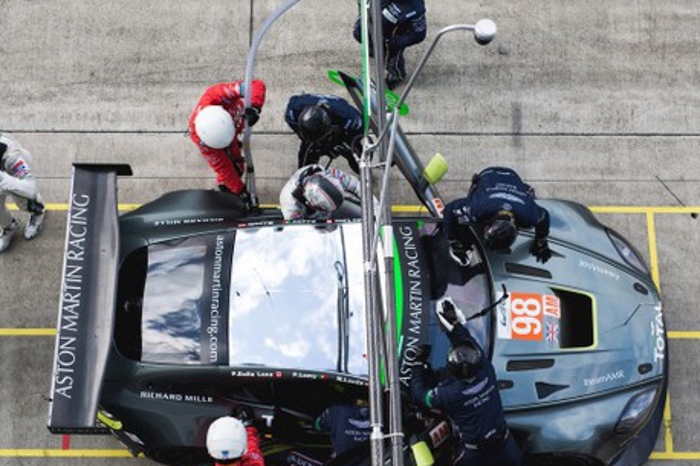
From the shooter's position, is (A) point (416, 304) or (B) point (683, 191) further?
(B) point (683, 191)

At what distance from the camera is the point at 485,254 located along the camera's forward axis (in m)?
6.90

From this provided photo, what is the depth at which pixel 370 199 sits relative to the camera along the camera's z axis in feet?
17.3

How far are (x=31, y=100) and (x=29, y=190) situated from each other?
57.0 inches

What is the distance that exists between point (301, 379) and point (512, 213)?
6.43 feet

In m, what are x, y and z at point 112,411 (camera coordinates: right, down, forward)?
(-1.71, 1.29, 6.66)

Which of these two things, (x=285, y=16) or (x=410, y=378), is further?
(x=285, y=16)

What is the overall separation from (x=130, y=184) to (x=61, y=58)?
1.51 metres

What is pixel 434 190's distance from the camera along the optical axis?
7807 millimetres

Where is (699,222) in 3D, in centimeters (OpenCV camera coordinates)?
(317, -10, 829)

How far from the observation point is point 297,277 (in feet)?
21.6

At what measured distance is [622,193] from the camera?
843 centimetres

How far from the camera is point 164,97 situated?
884 cm

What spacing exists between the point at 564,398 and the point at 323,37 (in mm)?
4285

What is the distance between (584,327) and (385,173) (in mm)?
2639

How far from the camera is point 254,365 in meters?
6.39

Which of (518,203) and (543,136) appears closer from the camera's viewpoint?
(518,203)

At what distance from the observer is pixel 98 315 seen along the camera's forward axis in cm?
632

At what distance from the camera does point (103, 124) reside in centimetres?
877

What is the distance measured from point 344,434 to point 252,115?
253cm

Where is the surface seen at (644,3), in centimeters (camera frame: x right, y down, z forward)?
(290, -226, 908)
